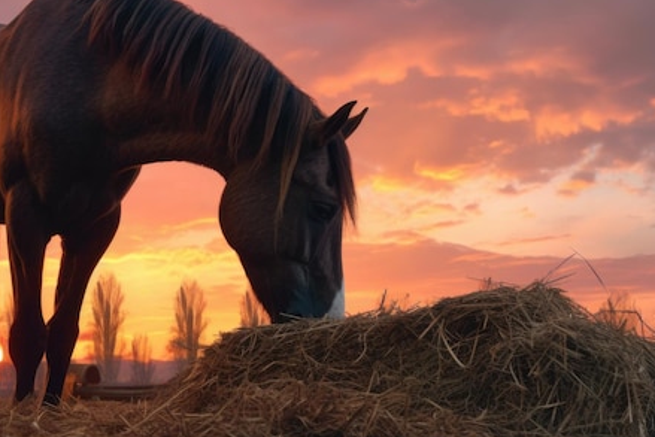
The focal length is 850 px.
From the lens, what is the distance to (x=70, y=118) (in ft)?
15.3

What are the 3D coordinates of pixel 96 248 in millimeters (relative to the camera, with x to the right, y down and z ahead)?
(-1515, 196, 5541)

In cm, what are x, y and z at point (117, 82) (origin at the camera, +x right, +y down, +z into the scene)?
(-117, -75, 470)

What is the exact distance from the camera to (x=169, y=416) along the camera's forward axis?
10.8 ft

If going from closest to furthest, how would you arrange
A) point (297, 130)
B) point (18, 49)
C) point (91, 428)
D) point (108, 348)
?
1. point (91, 428)
2. point (297, 130)
3. point (18, 49)
4. point (108, 348)

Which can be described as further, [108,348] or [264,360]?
[108,348]

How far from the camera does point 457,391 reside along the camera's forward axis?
11.1 ft

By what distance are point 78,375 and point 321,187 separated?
467 cm

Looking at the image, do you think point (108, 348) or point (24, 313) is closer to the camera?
point (24, 313)

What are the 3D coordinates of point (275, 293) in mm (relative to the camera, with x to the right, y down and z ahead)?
(-265, 378, 4322)

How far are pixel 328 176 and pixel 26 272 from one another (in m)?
1.84

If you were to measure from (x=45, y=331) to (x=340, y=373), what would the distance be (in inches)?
87.8

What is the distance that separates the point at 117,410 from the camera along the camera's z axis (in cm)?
380

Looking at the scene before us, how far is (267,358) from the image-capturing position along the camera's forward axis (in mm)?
3663

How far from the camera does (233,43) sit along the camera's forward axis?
4.59 metres

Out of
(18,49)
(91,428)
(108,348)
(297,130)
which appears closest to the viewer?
(91,428)

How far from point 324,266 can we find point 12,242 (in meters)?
1.82

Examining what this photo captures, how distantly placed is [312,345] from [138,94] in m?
1.83

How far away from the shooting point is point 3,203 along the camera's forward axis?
5443 mm

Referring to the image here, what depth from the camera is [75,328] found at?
5490mm

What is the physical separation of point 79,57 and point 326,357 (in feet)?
7.86

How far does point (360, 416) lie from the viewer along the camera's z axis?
2.87 m
